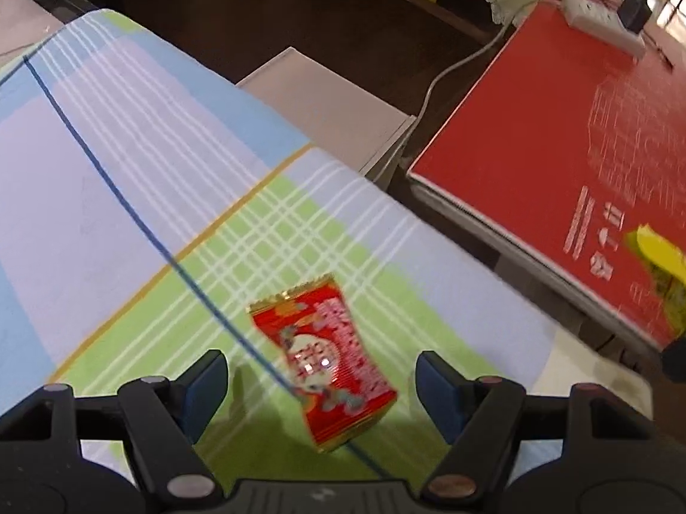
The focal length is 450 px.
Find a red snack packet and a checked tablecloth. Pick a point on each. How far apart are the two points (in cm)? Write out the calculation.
Red snack packet: at (331, 367), depth ≈ 17.4 cm
Checked tablecloth: at (31, 241), depth ≈ 19.2 cm
Gap in the image plane ≈ 15.9 cm
Depth gap = 19.2 - 17.4 = 1.8 cm
Total distance = √(gap in the image plane² + depth gap²) = √(15.9² + 1.8²) = 16.0 cm
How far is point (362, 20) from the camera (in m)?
1.511
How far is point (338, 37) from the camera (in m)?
1.442
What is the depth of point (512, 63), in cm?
46.1
